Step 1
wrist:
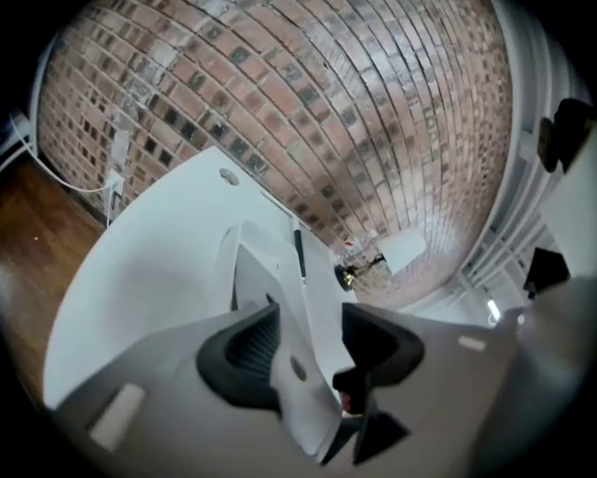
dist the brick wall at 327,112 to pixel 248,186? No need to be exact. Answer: Approx. 29 cm.
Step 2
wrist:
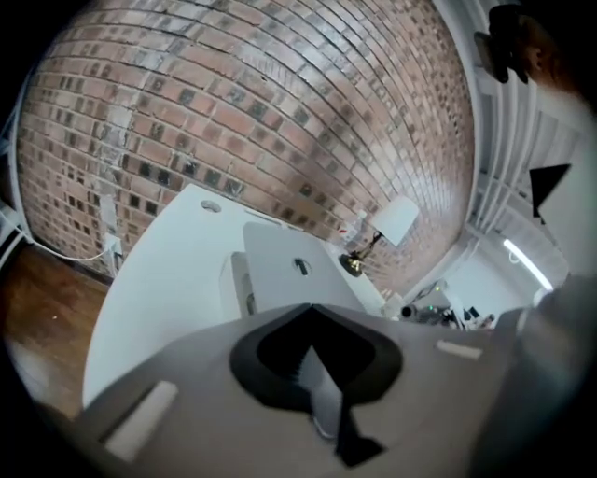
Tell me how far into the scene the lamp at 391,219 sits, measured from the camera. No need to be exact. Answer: Approx. 46 cm.
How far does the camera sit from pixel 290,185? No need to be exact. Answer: Approx. 46 cm.
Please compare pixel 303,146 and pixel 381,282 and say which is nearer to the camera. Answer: Pixel 303,146.
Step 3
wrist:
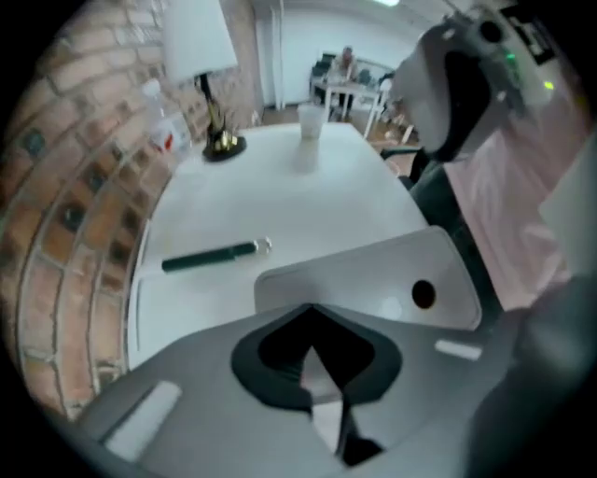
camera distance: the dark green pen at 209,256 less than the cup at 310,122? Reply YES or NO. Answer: YES.
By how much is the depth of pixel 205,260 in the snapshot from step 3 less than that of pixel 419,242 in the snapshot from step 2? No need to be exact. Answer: 98 cm.
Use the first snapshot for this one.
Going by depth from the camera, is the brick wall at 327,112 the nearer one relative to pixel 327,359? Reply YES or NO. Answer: NO.
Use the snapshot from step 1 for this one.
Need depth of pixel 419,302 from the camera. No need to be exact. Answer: Approx. 163 cm.
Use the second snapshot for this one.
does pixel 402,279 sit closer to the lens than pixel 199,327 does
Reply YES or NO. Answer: NO.
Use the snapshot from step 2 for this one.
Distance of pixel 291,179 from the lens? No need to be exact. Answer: Approx. 45 cm.
